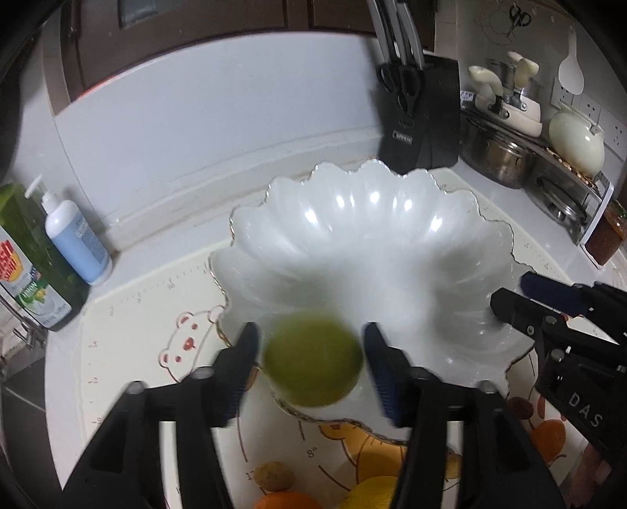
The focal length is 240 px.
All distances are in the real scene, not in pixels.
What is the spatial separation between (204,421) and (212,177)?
1.138 ft

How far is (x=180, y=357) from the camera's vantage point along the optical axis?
0.195 meters

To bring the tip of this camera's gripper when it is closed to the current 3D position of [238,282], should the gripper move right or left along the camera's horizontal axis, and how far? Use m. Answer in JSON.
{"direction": "left", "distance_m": 0.059}

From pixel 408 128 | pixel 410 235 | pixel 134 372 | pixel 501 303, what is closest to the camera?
pixel 501 303

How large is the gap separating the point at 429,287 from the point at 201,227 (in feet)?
1.005

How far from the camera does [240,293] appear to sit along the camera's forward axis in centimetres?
18.6

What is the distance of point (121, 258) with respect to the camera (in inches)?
11.43

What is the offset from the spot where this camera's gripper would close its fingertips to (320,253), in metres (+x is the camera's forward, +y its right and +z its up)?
(0.130, 0.011, 0.048)

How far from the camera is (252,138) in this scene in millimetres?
321

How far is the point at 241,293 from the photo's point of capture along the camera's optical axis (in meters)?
0.187

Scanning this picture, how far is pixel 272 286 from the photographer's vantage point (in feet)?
0.729

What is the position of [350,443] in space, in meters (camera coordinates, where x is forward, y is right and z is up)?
(0.145, 0.030, -0.135)

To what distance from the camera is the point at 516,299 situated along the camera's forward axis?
10.1cm

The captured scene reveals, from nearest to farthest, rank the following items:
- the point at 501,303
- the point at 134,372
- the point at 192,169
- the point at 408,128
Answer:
the point at 501,303 < the point at 134,372 < the point at 192,169 < the point at 408,128

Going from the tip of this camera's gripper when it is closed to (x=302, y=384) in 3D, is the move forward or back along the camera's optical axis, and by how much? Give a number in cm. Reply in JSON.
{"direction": "back", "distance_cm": 4.9}

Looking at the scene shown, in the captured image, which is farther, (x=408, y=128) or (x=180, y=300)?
(x=408, y=128)

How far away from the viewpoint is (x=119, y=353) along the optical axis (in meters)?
0.192

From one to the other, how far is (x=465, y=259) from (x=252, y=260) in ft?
0.741

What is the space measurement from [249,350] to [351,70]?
427 millimetres

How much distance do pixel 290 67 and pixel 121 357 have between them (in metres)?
0.434

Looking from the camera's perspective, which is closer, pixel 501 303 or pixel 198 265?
pixel 501 303

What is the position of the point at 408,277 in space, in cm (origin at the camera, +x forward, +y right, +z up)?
(24.0, 10.3, -1.2)

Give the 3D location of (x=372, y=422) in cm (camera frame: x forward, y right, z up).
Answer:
(10.9, 3.4, -8.6)

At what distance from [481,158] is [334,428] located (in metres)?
0.563

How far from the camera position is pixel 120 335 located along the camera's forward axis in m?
0.207

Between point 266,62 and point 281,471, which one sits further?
point 266,62

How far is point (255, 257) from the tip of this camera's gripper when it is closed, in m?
0.114
